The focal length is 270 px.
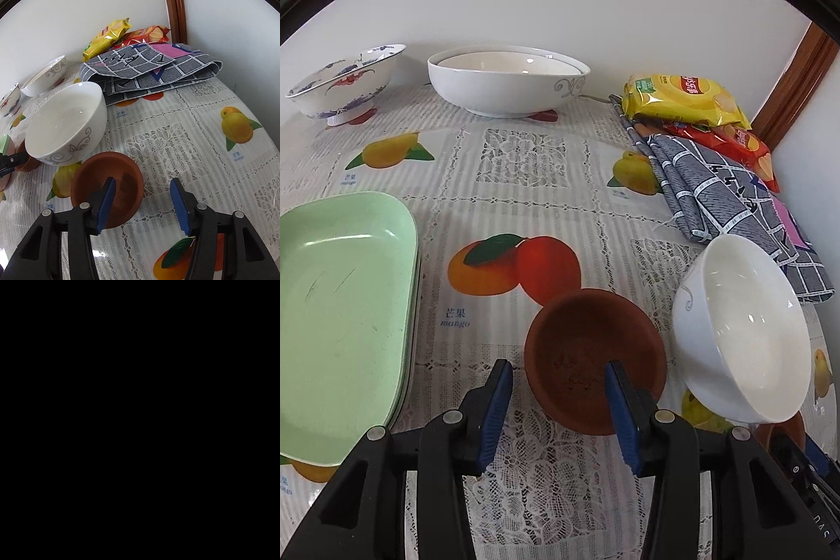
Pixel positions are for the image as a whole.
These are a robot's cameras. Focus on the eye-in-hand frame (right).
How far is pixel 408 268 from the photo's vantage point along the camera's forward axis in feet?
0.36

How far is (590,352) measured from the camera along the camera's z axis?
0.14 metres

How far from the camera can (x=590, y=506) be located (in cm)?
10.2

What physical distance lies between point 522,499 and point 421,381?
0.08m

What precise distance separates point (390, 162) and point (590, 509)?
0.30m

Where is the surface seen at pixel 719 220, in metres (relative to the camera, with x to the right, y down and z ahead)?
(0.132, -0.052, 0.188)

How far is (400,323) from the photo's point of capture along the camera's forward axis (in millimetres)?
115

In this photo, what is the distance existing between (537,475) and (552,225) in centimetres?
16.1

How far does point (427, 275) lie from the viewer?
147 millimetres

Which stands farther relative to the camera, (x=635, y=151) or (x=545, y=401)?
(x=635, y=151)

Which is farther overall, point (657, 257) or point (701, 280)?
point (657, 257)

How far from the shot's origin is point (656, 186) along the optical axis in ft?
0.84

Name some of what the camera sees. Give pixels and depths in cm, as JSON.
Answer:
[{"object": "brown clay saucer", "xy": [595, 360], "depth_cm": 13.8}, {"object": "tabletop", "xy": [519, 172], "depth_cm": 21.2}, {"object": "white bowl", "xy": [742, 328], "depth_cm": 16.4}]

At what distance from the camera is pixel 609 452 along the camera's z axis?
120mm

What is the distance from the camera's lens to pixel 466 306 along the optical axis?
144 mm

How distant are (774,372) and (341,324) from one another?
0.912 feet

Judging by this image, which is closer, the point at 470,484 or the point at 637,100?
the point at 470,484

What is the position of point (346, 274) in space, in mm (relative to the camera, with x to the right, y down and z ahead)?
(-126, -6, 119)
